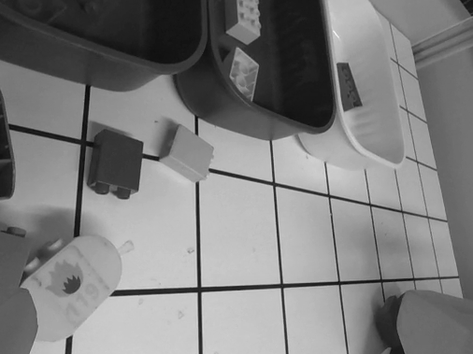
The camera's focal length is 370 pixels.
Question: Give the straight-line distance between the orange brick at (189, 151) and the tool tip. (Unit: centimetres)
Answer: 20.9 cm

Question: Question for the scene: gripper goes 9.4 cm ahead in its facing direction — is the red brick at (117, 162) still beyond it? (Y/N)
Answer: Y

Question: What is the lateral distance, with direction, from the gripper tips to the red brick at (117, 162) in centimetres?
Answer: left by 6.6 cm

